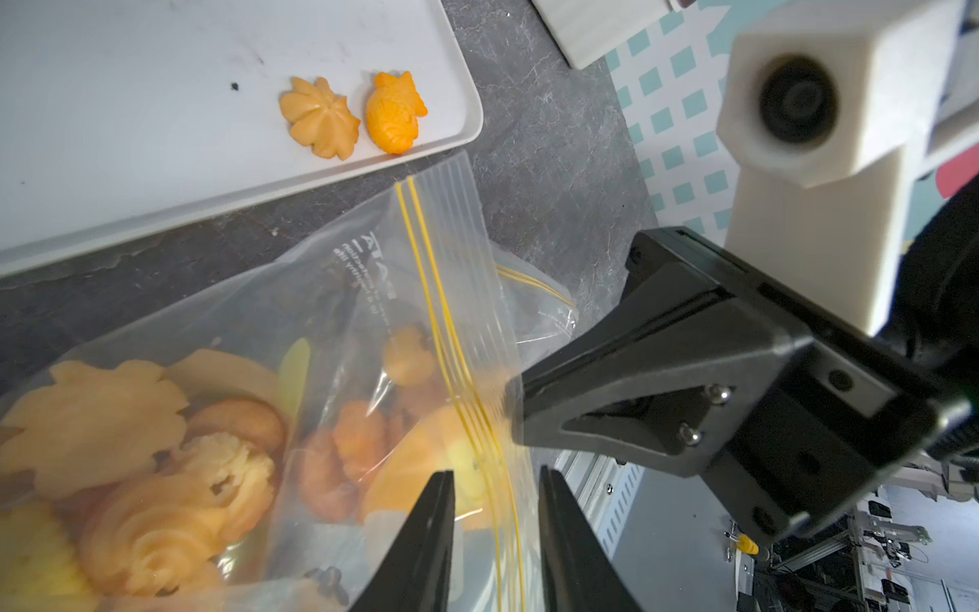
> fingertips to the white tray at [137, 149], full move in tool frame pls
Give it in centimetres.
left: 15.1 centimetres, up: 7.5 centimetres, forward: 9.3 centimetres
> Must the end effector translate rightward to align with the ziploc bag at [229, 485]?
nope
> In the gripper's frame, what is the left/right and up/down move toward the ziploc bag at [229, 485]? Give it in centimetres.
left: 9.7 centimetres, down: 2.7 centimetres
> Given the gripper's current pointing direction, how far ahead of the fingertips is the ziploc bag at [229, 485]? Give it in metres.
0.021 metres
